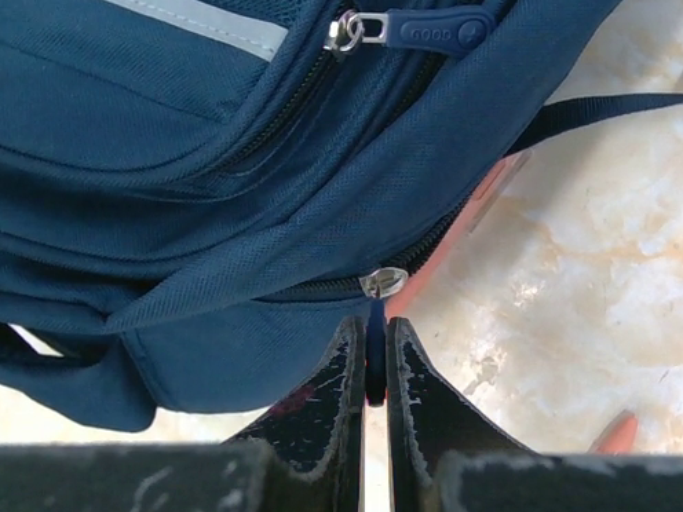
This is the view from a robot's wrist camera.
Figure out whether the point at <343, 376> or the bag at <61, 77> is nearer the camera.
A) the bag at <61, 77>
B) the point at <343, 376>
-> B) the point at <343, 376>
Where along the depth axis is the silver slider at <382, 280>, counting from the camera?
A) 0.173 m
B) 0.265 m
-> A) 0.173 m
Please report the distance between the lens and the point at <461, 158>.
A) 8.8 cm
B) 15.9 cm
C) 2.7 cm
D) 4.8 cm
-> B) 15.9 cm
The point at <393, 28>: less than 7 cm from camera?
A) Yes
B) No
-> B) No
